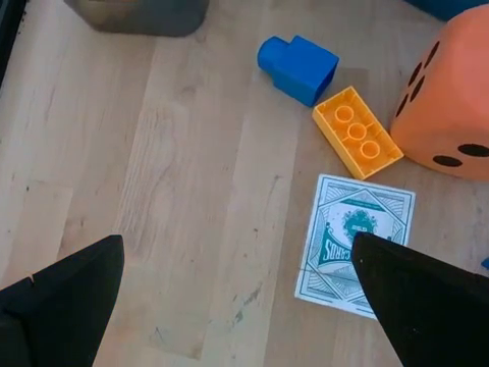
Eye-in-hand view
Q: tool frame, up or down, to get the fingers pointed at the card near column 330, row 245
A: Move the gripper down.
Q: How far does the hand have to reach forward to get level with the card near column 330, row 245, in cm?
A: 10.6 cm in the pointing direction.
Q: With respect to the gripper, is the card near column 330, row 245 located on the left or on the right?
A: I'd say right.
